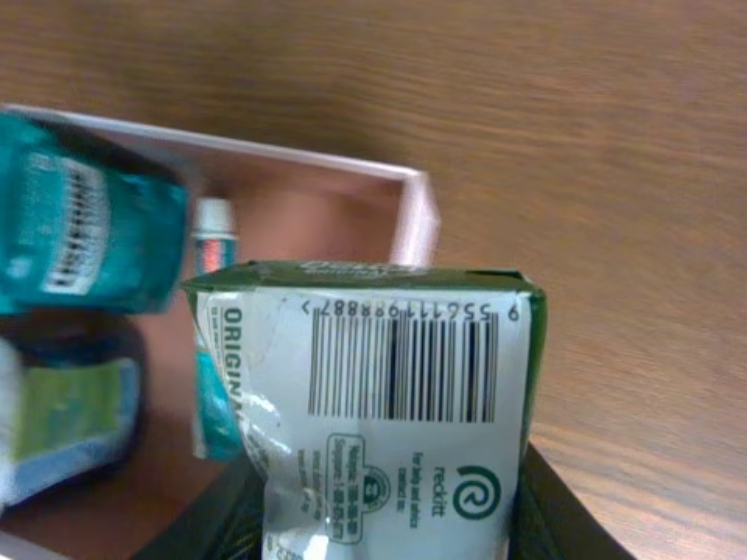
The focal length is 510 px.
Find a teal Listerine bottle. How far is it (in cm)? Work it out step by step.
Position in the image: (30, 215)
Opposite edges: (28, 119), (28, 307)
Size in the image = 307 - 119 = 188 px
Actual size ≈ 7.6 cm
Distance from the camera = focal length * actual size / size in the image = 510 * 7.6 / 188 = 20.6 cm
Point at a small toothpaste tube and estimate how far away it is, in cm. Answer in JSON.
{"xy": [213, 249], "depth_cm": 28.0}
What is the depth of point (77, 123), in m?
0.223
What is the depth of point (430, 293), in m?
0.066
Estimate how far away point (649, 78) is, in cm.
26.0
